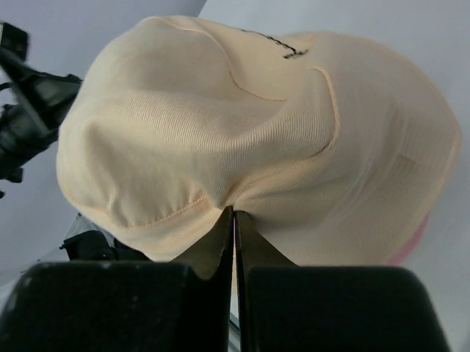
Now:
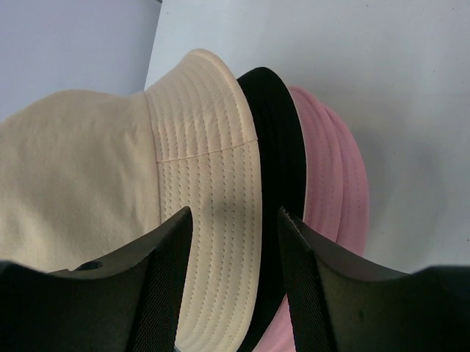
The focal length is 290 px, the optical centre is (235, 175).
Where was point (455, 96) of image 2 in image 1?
out of view
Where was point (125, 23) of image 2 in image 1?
out of view
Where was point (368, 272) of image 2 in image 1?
on the gripper
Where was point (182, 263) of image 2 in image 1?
on the gripper
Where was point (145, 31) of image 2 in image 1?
out of view
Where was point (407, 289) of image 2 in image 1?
on the gripper
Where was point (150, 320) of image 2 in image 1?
on the gripper
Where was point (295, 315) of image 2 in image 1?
on the gripper
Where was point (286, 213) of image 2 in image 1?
on the gripper
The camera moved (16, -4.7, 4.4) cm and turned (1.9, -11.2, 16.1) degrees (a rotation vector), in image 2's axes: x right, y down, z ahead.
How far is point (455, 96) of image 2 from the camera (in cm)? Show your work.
Match in image 1: out of view, so can't triangulate
Depth ≈ 23.5 cm
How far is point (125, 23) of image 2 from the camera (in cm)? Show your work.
Match in image 1: out of view, so can't triangulate
Depth ≈ 78.9 cm
